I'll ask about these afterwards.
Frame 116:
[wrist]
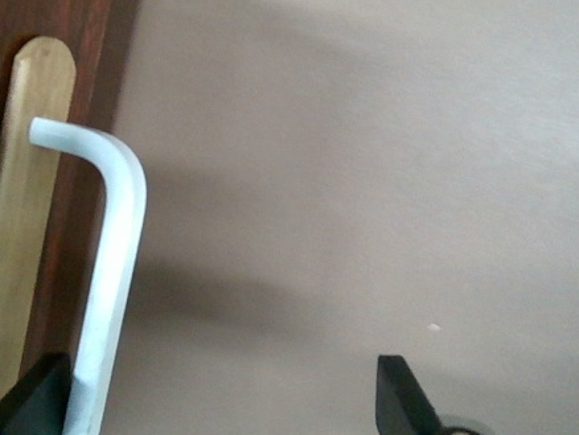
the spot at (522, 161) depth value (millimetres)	269
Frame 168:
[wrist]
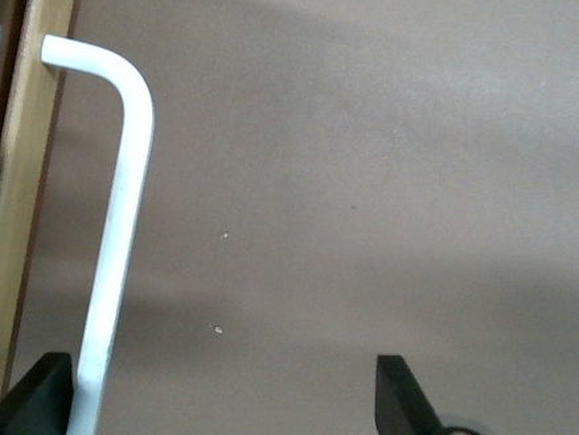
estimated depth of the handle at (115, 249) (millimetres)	129
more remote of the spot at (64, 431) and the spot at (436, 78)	spot at (436, 78)
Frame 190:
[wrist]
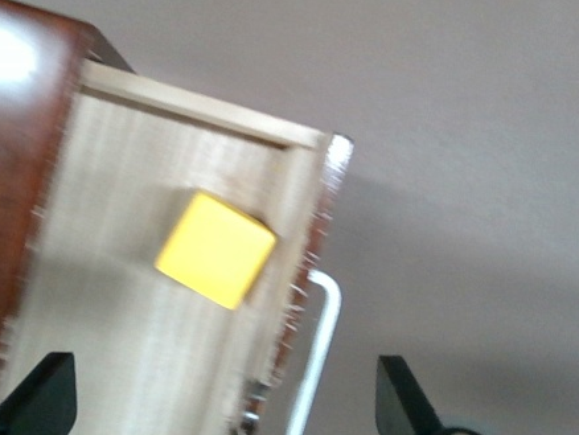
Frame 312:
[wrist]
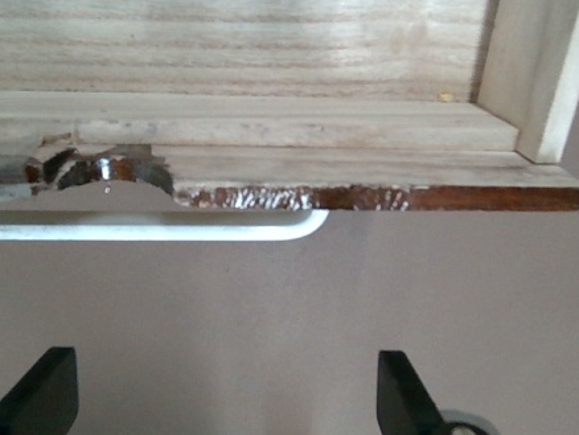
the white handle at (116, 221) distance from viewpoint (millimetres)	208
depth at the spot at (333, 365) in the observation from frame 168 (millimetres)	310
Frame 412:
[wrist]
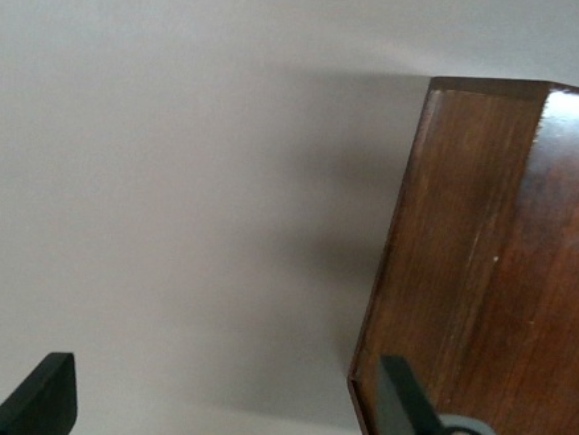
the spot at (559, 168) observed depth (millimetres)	325
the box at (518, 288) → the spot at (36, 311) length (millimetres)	480
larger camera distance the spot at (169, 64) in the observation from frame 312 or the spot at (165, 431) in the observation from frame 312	spot at (165, 431) in the observation from frame 312
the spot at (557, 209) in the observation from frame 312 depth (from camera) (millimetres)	181
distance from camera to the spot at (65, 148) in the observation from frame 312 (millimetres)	168
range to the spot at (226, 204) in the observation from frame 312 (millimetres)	162
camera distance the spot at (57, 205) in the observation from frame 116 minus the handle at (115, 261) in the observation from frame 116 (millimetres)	47
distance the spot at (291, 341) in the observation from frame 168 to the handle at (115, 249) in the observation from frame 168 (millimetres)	193
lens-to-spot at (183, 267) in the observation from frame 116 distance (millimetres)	286
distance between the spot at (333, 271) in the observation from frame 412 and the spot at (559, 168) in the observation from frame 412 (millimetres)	282
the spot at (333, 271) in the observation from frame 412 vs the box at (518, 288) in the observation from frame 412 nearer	box at (518, 288) in the observation from frame 412
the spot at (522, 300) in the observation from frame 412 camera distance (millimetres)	347
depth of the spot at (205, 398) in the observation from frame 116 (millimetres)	294
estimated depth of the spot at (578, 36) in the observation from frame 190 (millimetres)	483
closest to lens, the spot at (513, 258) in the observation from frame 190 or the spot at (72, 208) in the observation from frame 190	spot at (72, 208) in the observation from frame 190
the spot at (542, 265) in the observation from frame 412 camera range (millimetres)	341
